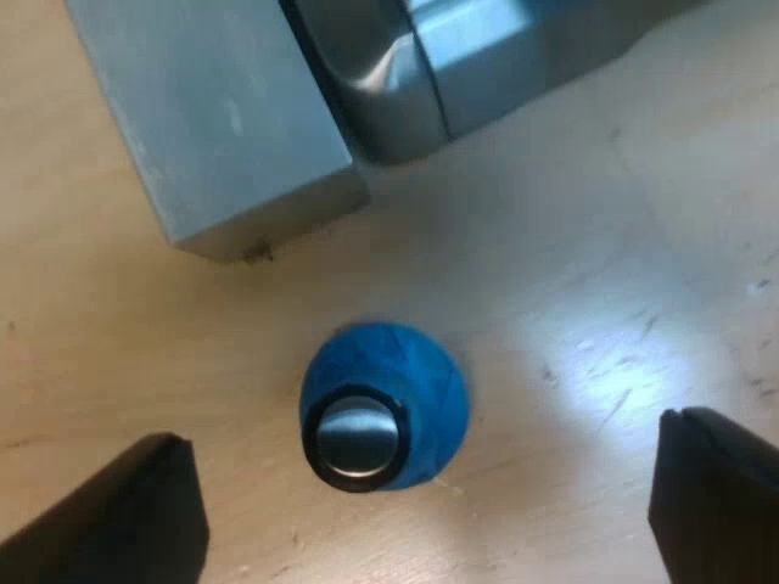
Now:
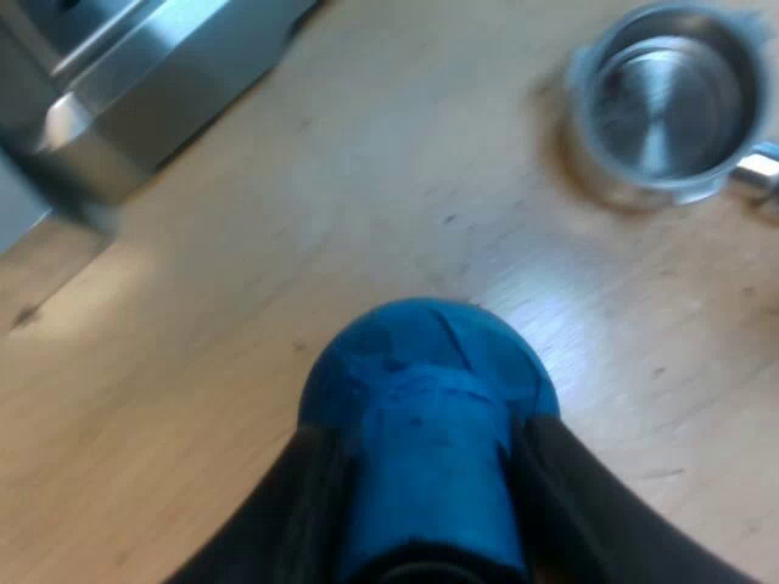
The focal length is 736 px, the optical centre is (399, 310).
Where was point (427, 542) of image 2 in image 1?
moved
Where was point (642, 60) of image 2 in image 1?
out of view
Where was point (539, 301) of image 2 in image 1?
out of view
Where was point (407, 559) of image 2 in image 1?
moved
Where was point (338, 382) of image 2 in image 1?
moved
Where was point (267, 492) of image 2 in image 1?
on the gripper
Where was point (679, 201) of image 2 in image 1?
out of view
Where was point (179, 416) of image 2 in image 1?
hidden
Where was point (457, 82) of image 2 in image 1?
out of view
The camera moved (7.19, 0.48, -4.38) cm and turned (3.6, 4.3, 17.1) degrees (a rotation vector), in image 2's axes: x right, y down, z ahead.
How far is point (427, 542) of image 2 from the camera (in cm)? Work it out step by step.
In image 1: it moved, so can't triangulate
Depth by eye ≈ 8.3 cm
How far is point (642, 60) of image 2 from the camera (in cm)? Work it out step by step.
In image 1: out of view, so can't triangulate
Depth by eye ≈ 25.1 cm
